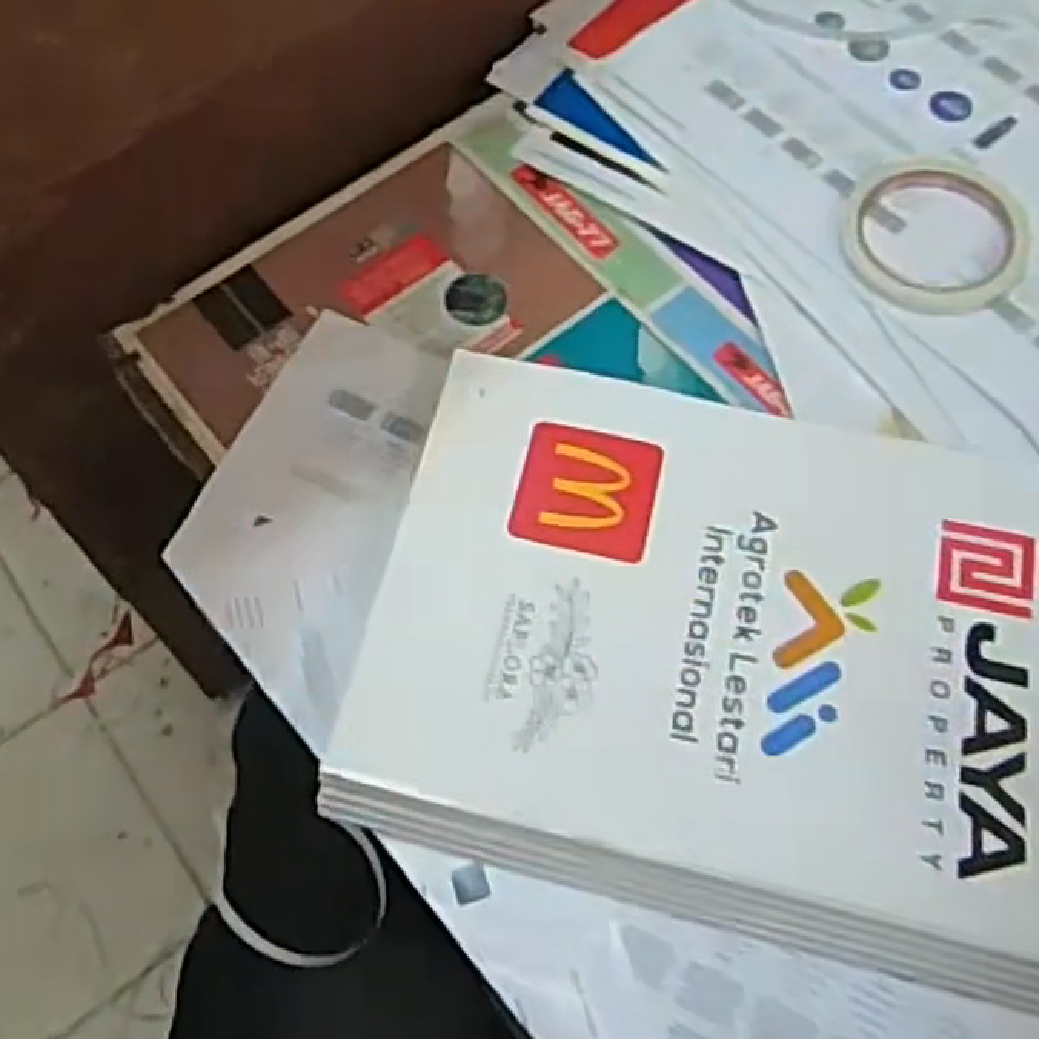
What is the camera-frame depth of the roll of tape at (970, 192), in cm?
60.3
